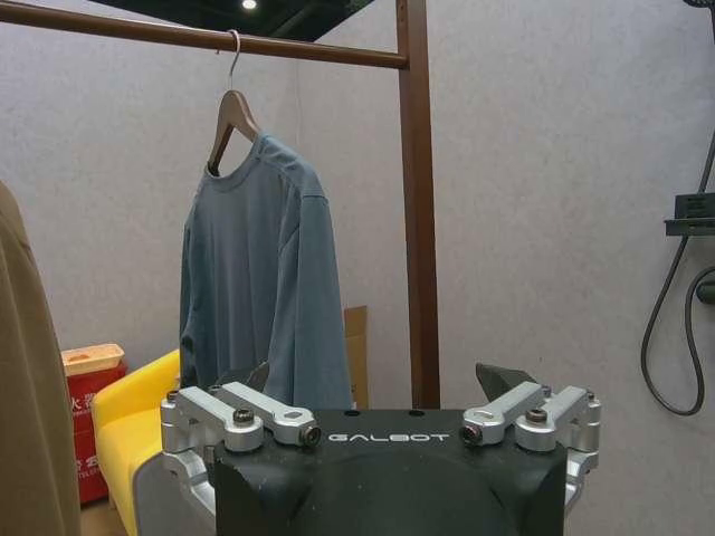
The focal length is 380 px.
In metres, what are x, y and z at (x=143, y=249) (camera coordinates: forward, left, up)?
(1.658, 0.917, 0.072)

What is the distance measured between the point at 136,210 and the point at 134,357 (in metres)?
0.637

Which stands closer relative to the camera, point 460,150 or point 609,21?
point 609,21

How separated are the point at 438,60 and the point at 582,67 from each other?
0.506 metres

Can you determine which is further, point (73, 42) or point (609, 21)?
point (73, 42)

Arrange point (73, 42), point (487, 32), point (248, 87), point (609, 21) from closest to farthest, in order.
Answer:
point (609, 21) < point (487, 32) < point (73, 42) < point (248, 87)

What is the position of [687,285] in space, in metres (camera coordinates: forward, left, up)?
(0.877, -0.767, -0.044)

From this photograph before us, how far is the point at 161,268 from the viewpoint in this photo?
170.0 cm

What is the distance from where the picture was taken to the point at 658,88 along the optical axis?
0.905 meters

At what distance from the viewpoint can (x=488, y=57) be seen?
123.3 centimetres

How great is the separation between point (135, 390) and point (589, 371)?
5.062 ft

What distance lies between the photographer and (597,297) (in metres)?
1.025

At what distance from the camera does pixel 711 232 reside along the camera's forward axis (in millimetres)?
793

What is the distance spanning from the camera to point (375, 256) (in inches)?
66.23

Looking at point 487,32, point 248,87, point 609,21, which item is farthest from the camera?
point 248,87

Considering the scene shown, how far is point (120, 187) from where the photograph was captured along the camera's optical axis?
160.1 cm

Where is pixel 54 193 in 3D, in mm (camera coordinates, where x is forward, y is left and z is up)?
(1478, 1173, 283)

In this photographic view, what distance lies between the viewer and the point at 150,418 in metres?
1.386

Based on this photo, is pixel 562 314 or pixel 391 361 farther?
pixel 391 361

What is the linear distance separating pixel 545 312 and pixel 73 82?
1919 millimetres

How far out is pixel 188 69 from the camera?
172.7 cm

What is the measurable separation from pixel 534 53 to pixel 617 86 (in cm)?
26.8

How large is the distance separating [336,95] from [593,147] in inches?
47.47
